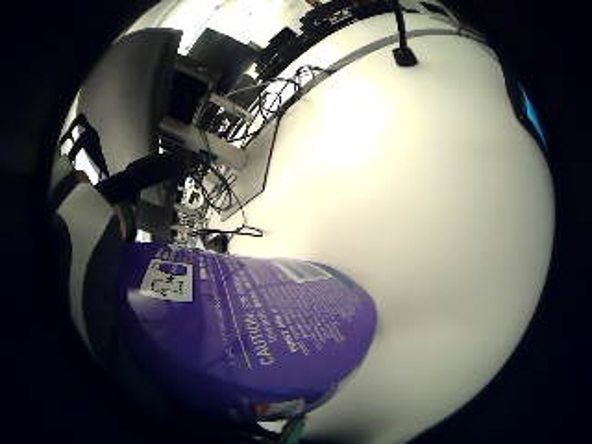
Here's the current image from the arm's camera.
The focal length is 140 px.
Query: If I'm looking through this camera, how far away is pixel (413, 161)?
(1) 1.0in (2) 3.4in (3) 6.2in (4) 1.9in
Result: 2
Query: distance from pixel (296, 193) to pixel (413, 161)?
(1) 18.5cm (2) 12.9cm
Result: 2
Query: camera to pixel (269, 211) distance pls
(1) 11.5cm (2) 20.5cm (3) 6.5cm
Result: 2
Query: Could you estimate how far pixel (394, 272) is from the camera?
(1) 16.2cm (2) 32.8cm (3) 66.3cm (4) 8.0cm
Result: 4
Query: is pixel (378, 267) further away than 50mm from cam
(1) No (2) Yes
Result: 2
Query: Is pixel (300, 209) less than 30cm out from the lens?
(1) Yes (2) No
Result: 1
